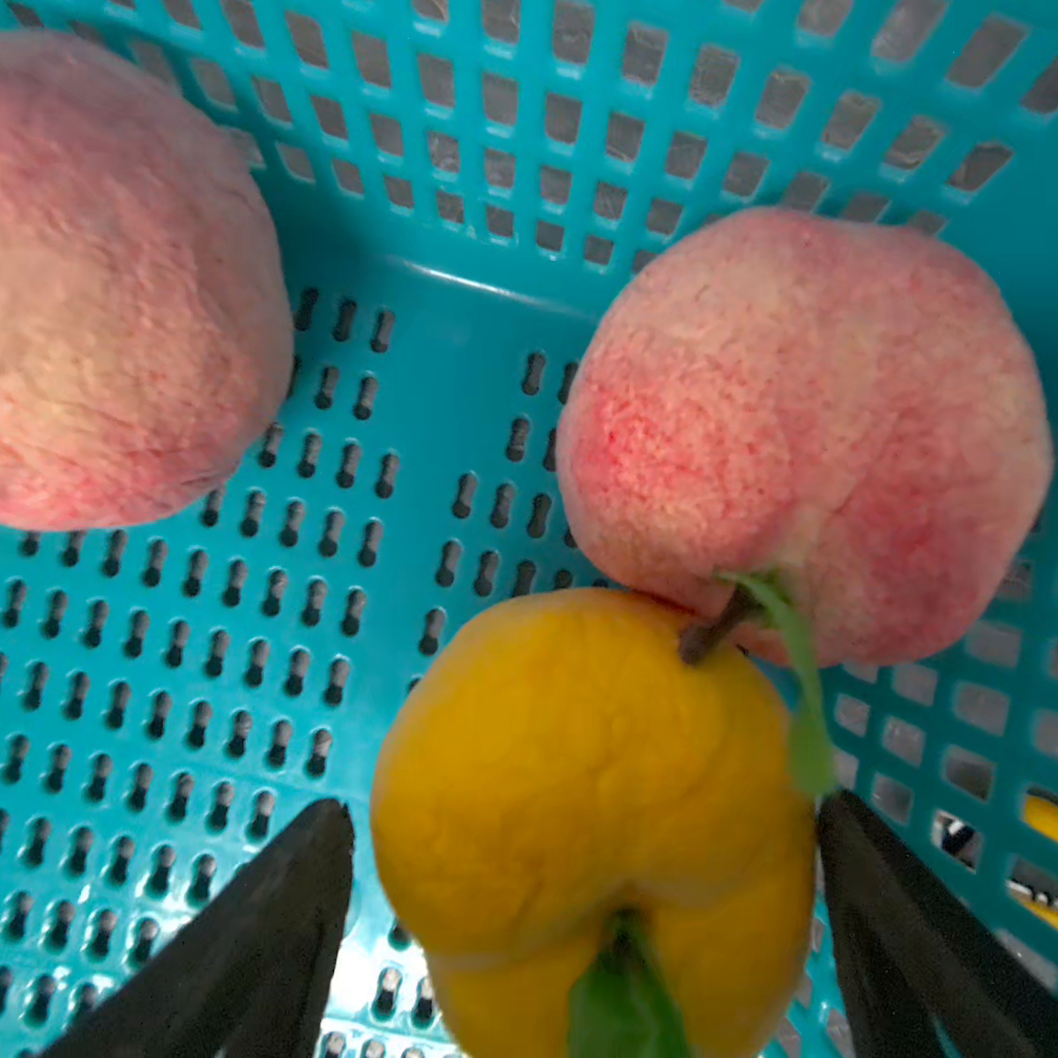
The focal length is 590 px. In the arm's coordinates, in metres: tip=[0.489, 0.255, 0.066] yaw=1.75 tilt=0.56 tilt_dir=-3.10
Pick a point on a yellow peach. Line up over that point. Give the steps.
Yellow peach: pixel (590, 779)
Going straight down, the gripper lands at: (585, 850)
Gap right in the image ~ -0.001 m
Gap up in the image ~ 0.016 m
Image right, in the arm's axes = (cos(yaw), sin(yaw)) = (cos(1.75), sin(1.75)) = (-0.178, 0.984)
Image up, in the arm's axes = (-sin(yaw), cos(yaw)) = (-0.984, -0.178)
Move = gap right * image right + gap up * image up = -0.001 * (-0.178, 0.984) + 0.016 * (-0.984, -0.178) = (-0.016, -0.004) m
Target = tip + move = (0.489, 0.255) + (-0.016, -0.004) = (0.473, 0.251) m
Length of the move = sqrt((-0.016)**2 + (-0.004)**2) = 0.016 m
Lined up before the move (within 0.02 m)? 0.016 < 0.02, so yes
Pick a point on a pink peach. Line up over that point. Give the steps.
Pink peach: pixel (802, 430)
Going straight down, the gripper lands at: (585, 850)
Gap right in the image ~ 0.025 m
Gap up in the image ~ 0.059 m
Image right, in the arm's axes = (cos(yaw), sin(yaw)) = (cos(1.75), sin(1.75)) = (-0.178, 0.984)
Image up, in the arm's axes = (-sin(yaw), cos(yaw)) = (-0.984, -0.178)
Move = gap right * image right + gap up * image up = 0.025 * (-0.178, 0.984) + 0.059 * (-0.984, -0.178) = (-0.063, 0.014) m
Target = tip + move = (0.489, 0.255) + (-0.063, 0.014) = (0.426, 0.269) m
Length of the move = sqrt((-0.063)**2 + 0.014**2) = 0.065 m
Lined up before the move (within 0.02 m)? 0.065 >= 0.02, so no
